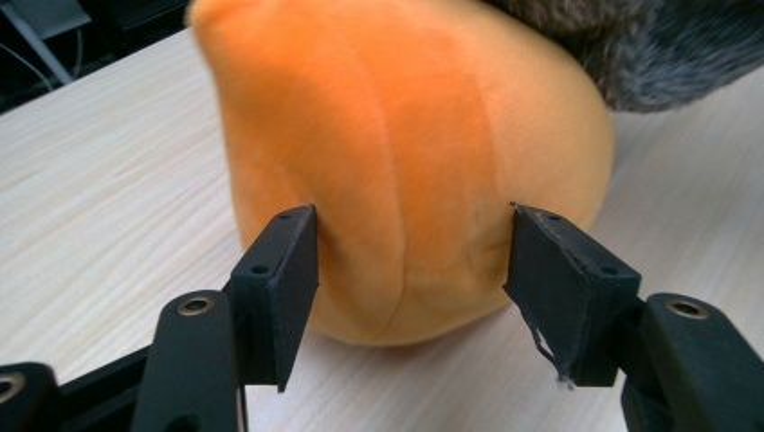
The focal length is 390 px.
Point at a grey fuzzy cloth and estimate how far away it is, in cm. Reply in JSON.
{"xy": [662, 49], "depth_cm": 13.7}
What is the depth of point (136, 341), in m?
0.17
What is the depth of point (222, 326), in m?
0.06
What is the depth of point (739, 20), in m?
0.13
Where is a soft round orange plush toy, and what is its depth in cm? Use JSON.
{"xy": [411, 114], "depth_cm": 11.9}
